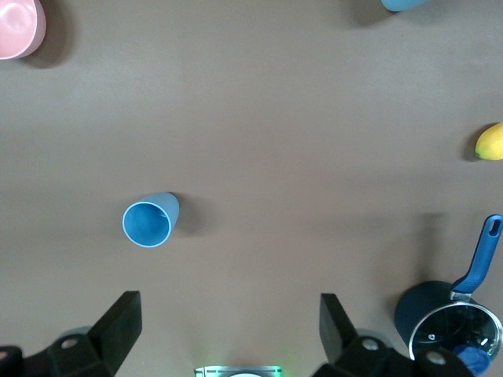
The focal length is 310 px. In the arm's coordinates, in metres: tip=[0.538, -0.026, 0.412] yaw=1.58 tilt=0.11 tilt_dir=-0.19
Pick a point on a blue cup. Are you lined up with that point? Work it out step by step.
Blue cup: pixel (148, 223)
Where the gripper would land: (250, 171)
Gap right in the picture ≈ -0.183 m
Gap up in the picture ≈ -0.085 m
Picture right, in the arm's axes = (cos(yaw), sin(yaw)) = (cos(1.58), sin(1.58)) = (-0.009, 1.000)
Picture up, in the arm's axes = (-sin(yaw), cos(yaw)) = (-1.000, -0.009)
Move = gap right * picture right + gap up * picture up = -0.183 * (-0.009, 1.000) + (-0.085) * (-1.000, -0.009) = (0.087, -0.182) m
Goal = tip + move = (0.538, -0.026) + (0.087, -0.182) = (0.625, -0.208) m
Distance to move = sqrt(0.087^2 + (-0.182)^2) = 0.202 m
Lined up (within 0.02 m)? 0.202 >= 0.02, so no
